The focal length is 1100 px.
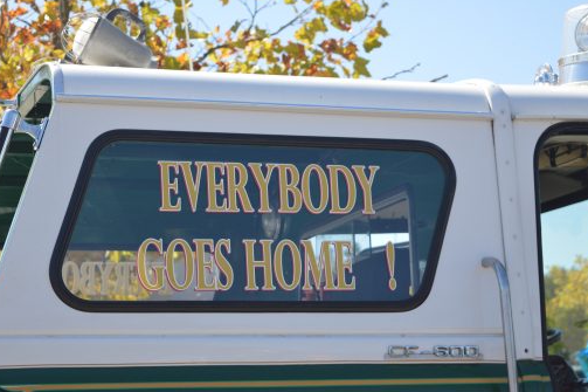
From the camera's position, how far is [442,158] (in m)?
3.73

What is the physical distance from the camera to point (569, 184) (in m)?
5.16

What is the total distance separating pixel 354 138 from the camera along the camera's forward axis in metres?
3.67

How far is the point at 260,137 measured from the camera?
357 cm

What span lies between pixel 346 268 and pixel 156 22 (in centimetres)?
599

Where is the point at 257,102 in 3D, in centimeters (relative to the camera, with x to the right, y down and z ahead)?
(-12, -30, 358)

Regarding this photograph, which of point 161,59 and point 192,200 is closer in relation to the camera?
point 192,200

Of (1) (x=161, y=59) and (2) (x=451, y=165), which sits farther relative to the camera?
(1) (x=161, y=59)

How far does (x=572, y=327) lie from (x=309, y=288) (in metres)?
3.52

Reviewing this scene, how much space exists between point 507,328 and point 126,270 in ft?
4.04

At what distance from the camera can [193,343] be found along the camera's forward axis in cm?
335

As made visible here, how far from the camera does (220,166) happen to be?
11.5 feet

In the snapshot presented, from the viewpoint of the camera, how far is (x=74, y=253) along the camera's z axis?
3359 mm

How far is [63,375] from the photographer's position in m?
3.24

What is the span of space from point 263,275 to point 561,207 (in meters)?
2.33

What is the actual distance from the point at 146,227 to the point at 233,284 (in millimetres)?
324

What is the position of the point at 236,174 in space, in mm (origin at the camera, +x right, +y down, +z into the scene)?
(-183, -67, 3528)

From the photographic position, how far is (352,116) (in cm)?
368

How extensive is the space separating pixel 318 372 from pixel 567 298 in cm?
381

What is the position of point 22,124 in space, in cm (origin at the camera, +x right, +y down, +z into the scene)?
(-84, -22, 341)
